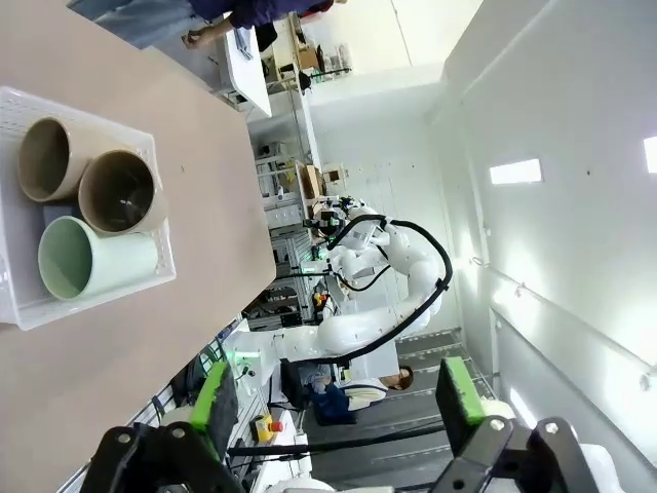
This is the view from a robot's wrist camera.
| pixel (49,93) vs pixel (604,390) nearer camera | Pixel (49,93). |
| pixel (275,52) vs pixel (629,420) nearer camera | Pixel (629,420). |
| pixel (486,149) vs pixel (493,68) nearer camera | Pixel (493,68). |
| range to pixel (480,221) | 4.0 m. |
| line length pixel (486,149) to pixel (480,221) | 0.8 m. |
